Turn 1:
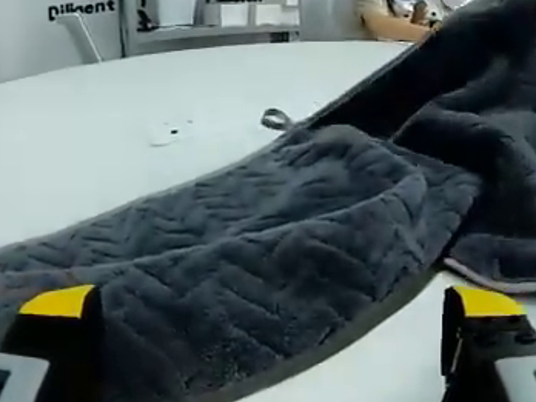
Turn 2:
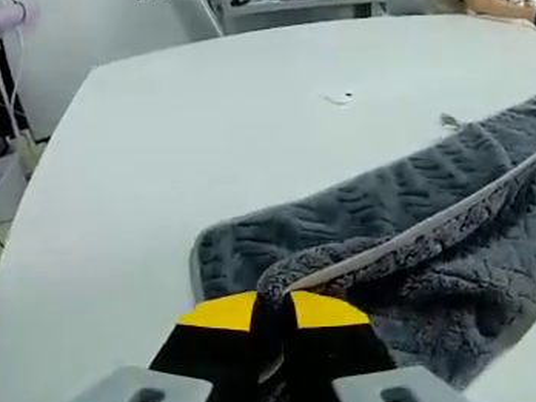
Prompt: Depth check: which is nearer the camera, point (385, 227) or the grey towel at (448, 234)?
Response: The grey towel at (448, 234).

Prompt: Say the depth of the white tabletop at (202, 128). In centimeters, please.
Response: 42.1 cm.

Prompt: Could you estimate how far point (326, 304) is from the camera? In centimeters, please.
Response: 10.2 cm.

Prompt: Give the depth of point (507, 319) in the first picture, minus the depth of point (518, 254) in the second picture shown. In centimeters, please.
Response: -10.4 cm.

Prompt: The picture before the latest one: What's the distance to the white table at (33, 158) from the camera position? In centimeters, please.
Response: 30.9 cm.

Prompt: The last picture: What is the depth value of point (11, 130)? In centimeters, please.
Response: 169.0 cm.

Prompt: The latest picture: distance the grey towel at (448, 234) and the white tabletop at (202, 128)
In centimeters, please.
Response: 33.3 cm.

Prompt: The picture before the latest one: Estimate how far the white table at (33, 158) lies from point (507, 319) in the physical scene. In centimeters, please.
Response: 42.8 cm.

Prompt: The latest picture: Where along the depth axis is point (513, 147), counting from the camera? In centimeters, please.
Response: 29.7 cm.

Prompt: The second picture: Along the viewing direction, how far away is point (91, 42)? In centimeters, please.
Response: 199.4 cm.

